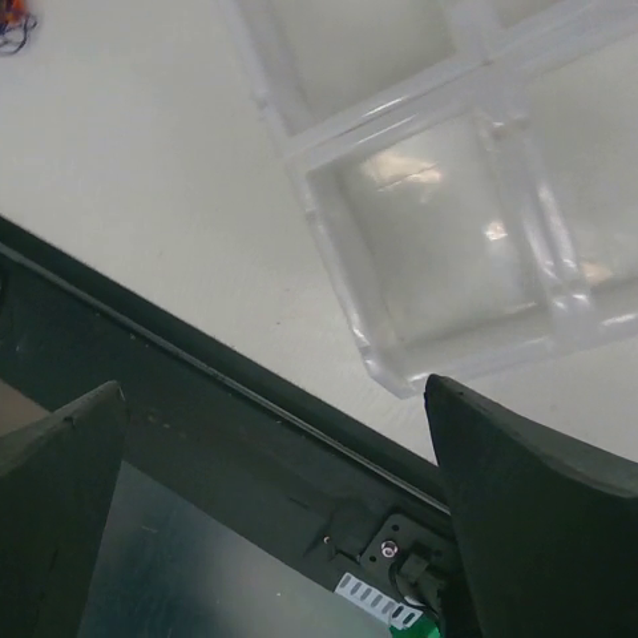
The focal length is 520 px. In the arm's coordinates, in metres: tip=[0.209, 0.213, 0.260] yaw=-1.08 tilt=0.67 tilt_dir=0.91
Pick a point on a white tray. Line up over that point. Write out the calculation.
White tray: at (564, 158)
Spot straight below the gripper: (386, 259)
Error right in the image ≈ 0.108 m
Error up in the image ≈ 0.068 m
Image right, in the arm's axes = (cos(yaw), sin(yaw)) = (cos(-1.08), sin(-1.08)) = (0.471, -0.882)
Image up, in the arm's axes = (-sin(yaw), cos(yaw)) = (0.882, 0.471)
Move = error right × image right + error up × image up = 0.108 × (0.471, -0.882) + 0.068 × (0.882, 0.471) = (0.111, -0.063) m
New position = tip + move = (0.209, 0.213) + (0.111, -0.063) = (0.320, 0.150) m
Distance to move = √(0.111² + (-0.063)²) = 0.128 m
Lined up already (within 0.02 m)? 0.128 ≥ 0.02, so no
